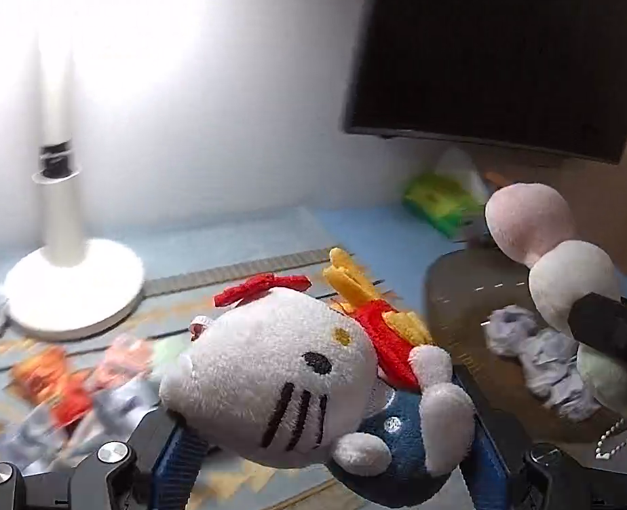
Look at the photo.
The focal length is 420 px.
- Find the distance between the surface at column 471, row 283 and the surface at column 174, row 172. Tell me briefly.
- Approximately 0.372 m.
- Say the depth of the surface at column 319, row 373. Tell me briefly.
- Estimated at 0.092 m.
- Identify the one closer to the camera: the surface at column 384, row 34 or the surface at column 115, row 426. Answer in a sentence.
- Pretty sure it's the surface at column 115, row 426.
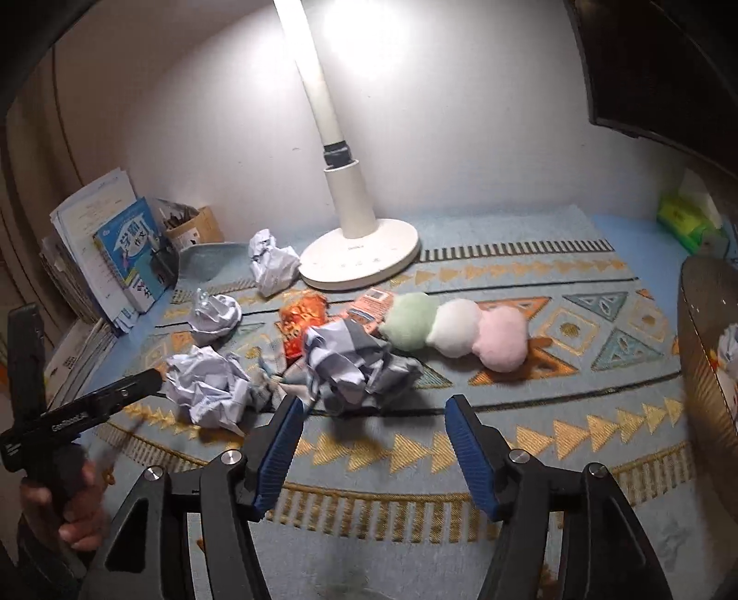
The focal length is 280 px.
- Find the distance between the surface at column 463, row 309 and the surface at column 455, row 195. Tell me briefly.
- Approximately 0.251 m.
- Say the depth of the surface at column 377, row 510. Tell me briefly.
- Estimated at 0.140 m.
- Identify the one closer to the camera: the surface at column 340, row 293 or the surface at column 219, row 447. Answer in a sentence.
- Pretty sure it's the surface at column 219, row 447.
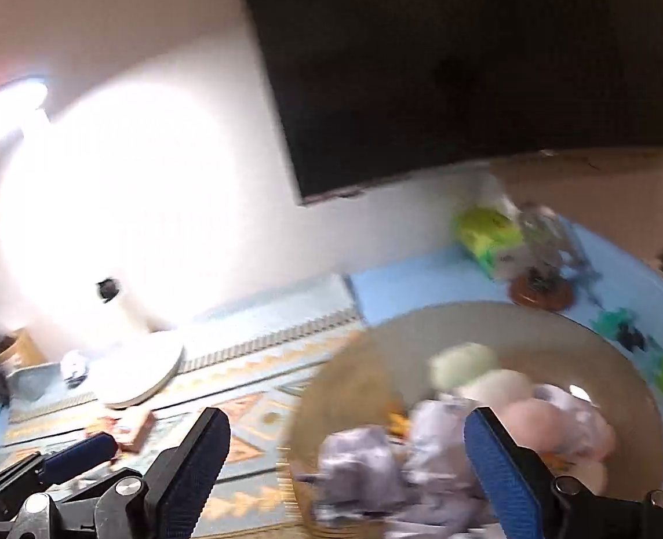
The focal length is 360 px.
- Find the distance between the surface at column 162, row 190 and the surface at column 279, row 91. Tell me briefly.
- Approximately 0.239 m.
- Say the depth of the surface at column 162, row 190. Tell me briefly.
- Estimated at 0.477 m.
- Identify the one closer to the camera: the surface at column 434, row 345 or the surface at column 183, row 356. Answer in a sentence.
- Pretty sure it's the surface at column 434, row 345.
